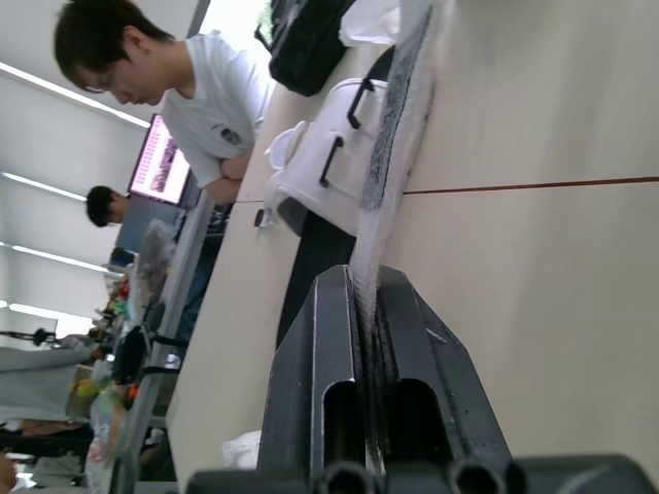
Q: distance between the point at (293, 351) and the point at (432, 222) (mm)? Approximately 205 millimeters.
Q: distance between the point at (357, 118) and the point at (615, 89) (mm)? Approximately 153 millimeters.
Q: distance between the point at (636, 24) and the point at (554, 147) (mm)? Approximately 61 millimeters.
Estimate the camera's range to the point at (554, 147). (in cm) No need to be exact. Around 19 centimeters.
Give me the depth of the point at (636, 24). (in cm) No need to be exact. The depth is 18 centimeters.
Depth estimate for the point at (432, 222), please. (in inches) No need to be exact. 10 inches.
